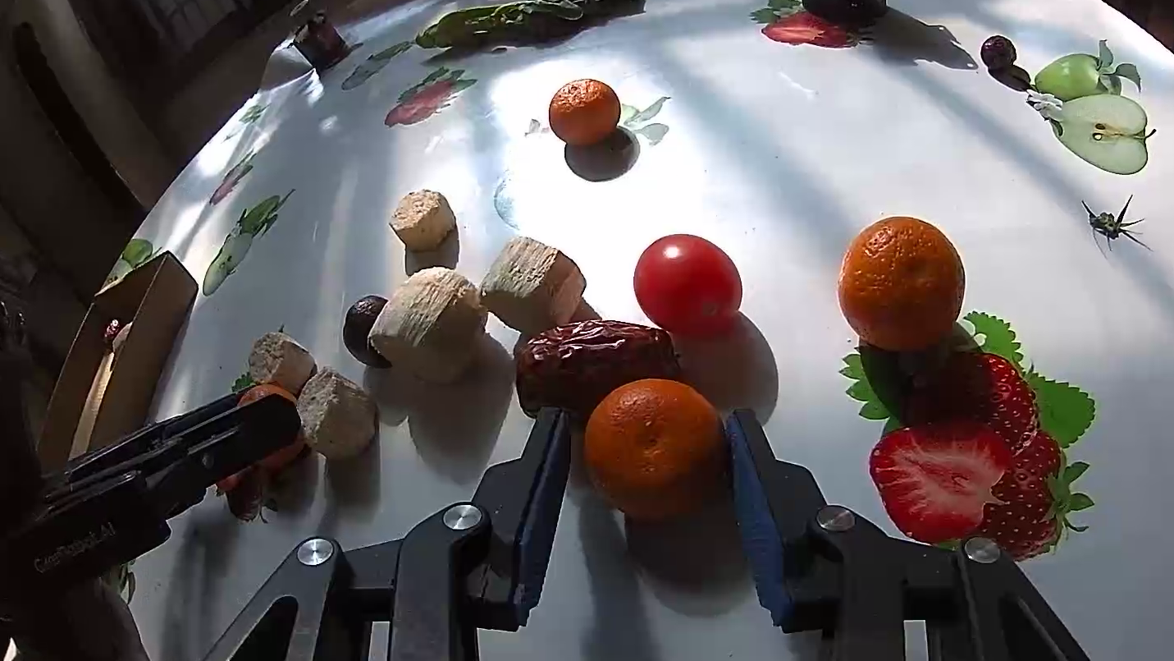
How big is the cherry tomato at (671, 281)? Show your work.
Physical size: about 3.0 cm
Endpoints: (634, 274), (742, 295)
Size in the image = sqrt((742 - 634)^2 + (295 - 274)^2) = 110 px
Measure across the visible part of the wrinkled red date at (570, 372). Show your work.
Physical size: about 4.4 cm
Endpoints: (517, 390), (670, 339)
Size in the image = sqrt((670 - 517)^2 + (390 - 339)^2) = 161 px
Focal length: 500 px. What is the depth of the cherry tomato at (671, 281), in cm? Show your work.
Depth = focal length * physical size / size in the image = 500 * 3.0 / 110 = 13.6 cm
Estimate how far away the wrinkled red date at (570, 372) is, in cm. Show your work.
Depth = focal length * physical size / size in the image = 500 * 4.4 / 161 = 13.7 cm
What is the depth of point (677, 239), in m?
0.14
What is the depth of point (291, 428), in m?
0.13
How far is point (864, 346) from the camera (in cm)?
13.3
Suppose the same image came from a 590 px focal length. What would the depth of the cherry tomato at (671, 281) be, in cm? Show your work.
Depth = focal length * physical size / size in the image = 590 * 3.0 / 110 = 16.1 cm
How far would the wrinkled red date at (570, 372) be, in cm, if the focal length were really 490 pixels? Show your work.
Depth = focal length * physical size / size in the image = 490 * 4.4 / 161 = 13.4 cm
